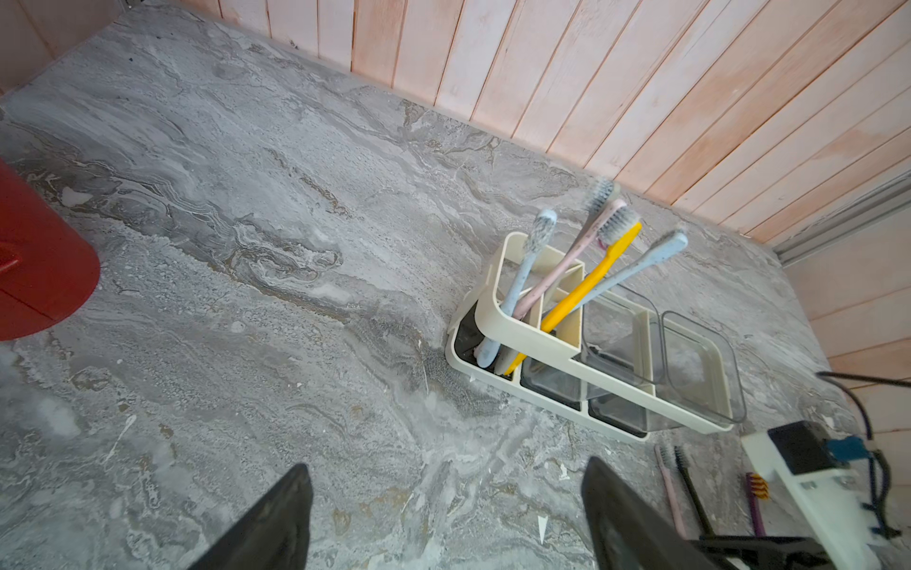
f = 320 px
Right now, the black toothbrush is 37.4 centimeters from the gripper tips.
